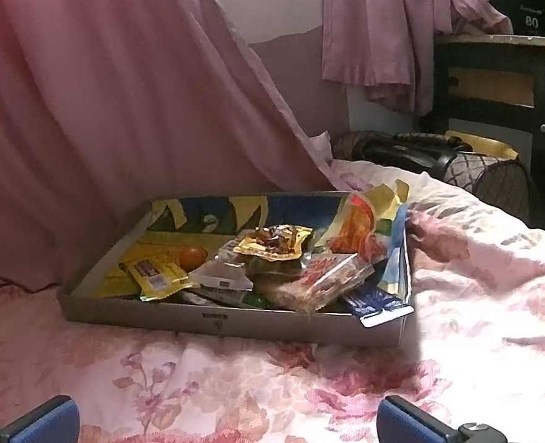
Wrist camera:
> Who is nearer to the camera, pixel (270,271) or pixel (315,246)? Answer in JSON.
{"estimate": "pixel (270,271)"}
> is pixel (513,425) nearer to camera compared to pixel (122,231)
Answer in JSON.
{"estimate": true}
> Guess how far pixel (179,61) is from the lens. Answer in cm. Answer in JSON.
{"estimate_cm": 60.7}
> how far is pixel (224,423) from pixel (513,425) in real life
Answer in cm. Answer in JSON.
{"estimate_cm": 22.0}
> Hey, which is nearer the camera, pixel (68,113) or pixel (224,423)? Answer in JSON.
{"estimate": "pixel (224,423)"}
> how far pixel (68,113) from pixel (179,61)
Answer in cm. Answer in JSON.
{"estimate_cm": 16.7}
